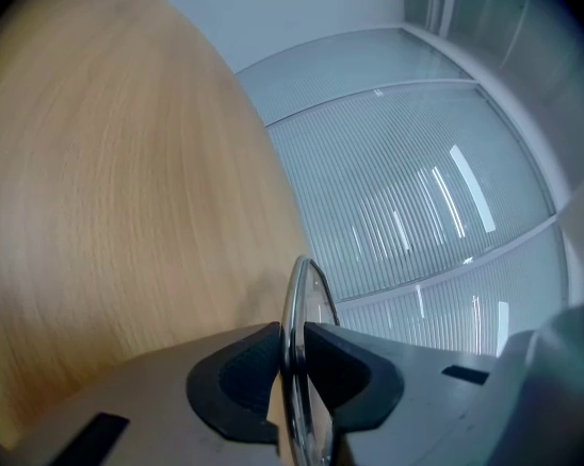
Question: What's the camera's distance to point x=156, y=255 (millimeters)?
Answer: 79

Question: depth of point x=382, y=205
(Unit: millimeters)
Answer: 645

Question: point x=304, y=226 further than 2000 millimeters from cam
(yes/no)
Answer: No.

